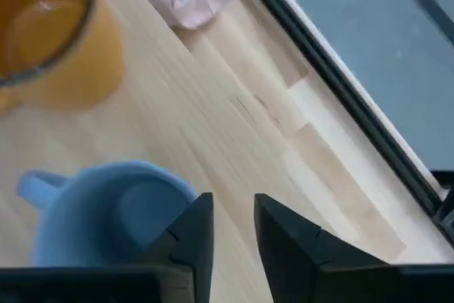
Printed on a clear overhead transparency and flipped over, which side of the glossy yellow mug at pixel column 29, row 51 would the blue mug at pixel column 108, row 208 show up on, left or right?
Left
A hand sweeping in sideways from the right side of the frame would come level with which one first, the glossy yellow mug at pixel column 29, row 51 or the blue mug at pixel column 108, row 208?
The blue mug
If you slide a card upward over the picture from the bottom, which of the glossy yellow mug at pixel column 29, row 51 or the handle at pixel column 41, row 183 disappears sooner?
The handle
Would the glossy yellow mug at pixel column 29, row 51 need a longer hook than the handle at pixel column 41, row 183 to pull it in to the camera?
Yes
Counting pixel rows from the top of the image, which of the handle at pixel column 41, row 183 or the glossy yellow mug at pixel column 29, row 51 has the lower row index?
The glossy yellow mug
